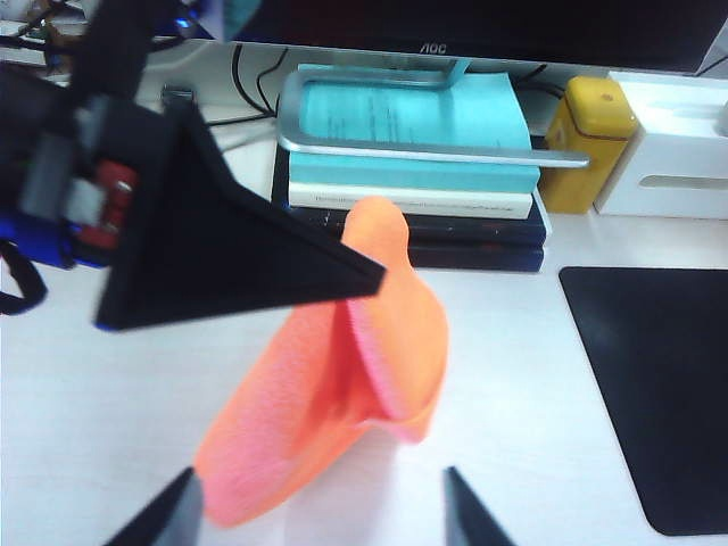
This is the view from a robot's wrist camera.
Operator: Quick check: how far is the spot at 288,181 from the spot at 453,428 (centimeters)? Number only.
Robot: 29.6
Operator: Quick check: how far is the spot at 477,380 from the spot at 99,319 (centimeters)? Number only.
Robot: 39.9
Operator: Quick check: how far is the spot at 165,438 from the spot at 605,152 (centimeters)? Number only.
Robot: 51.4
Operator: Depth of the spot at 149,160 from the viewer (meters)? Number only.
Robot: 0.121
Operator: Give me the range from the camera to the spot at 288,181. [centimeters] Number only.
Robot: 54.5
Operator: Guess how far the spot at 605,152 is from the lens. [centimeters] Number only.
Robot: 56.2
